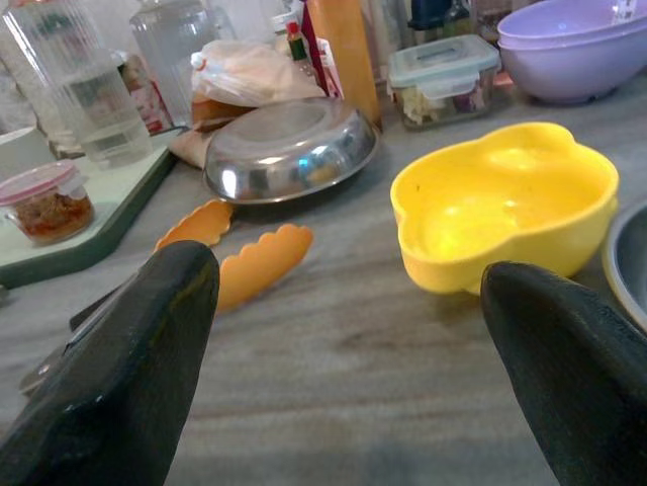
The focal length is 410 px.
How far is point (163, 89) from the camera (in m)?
0.72
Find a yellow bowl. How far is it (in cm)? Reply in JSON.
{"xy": [524, 194], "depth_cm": 25.1}
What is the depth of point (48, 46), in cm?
49.0
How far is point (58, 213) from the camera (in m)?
0.39
